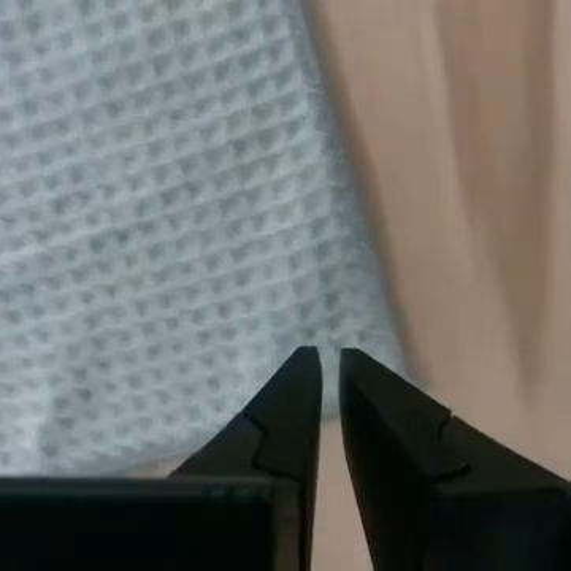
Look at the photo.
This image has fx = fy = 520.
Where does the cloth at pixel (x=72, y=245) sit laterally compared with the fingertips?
left 2.8 in
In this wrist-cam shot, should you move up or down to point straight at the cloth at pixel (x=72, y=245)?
up
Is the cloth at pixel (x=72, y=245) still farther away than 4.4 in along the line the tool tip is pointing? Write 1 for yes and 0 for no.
0
